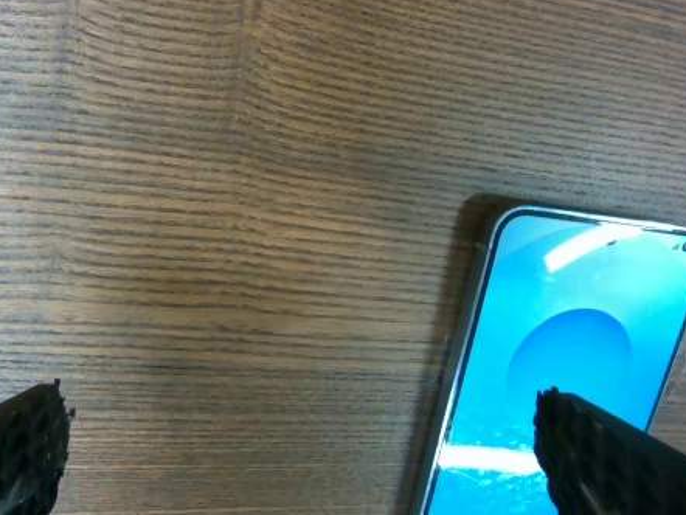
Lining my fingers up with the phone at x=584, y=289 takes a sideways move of 8 cm right.
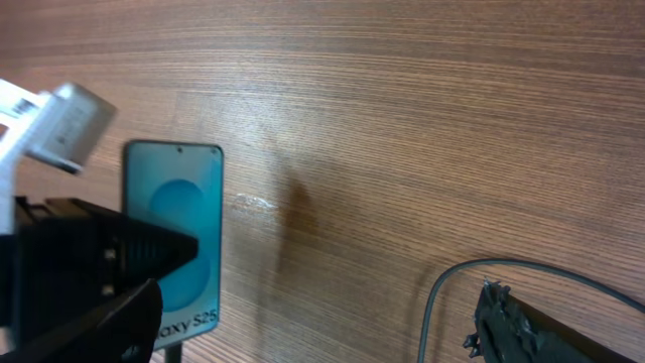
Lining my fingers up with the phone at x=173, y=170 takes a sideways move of 10 cm left.
